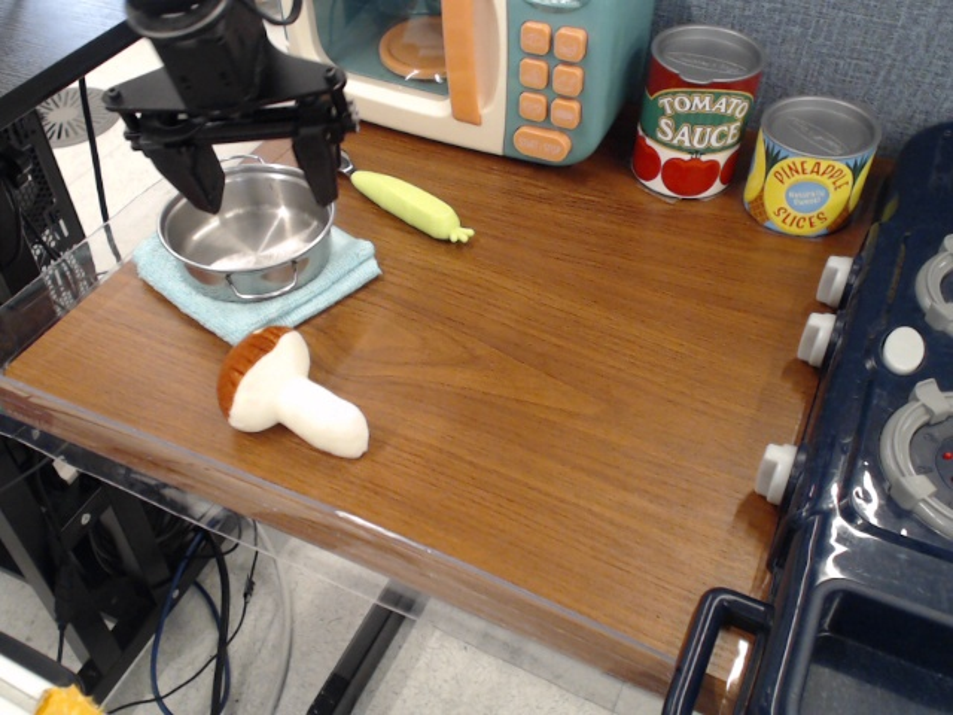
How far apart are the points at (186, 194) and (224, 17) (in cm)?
10.4
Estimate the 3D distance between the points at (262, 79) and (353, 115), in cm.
3.9
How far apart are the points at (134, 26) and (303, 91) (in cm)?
6.7
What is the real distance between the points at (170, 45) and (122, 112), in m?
0.066
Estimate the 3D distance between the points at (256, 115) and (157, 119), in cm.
4.1
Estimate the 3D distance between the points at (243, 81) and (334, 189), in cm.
6.9
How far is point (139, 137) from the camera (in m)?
0.389
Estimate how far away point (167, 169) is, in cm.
39.2
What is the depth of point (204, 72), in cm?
34.7
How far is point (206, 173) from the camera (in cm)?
41.4
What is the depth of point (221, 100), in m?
0.360
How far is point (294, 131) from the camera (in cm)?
37.8
